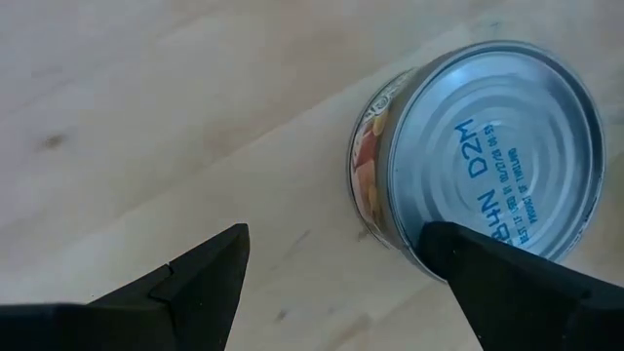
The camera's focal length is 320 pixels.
How far off is the silver tin can near [487, 146] from whoever took this picture? In cm, please.

11.2 cm, roughly.

does the surface at [487, 242] sit closer to the lens than the surface at [529, 180] does

Yes

need distance the surface at [529, 180] to the silver tin can near [487, 146]
In cm, please.

Around 2.0 cm, point to point.

Measure the straight-line distance from the surface at [261, 297] to the surface at [252, 108]. In cm, please.

My estimate is 6.8 cm.

Now find how far the surface at [487, 242] is from the surface at [136, 45]. In cm, please.

Somewhere around 11.6 cm.

Depth comparison between the surface at [136, 45] and the surface at [261, 297]: which is farther?

I think the surface at [261, 297].

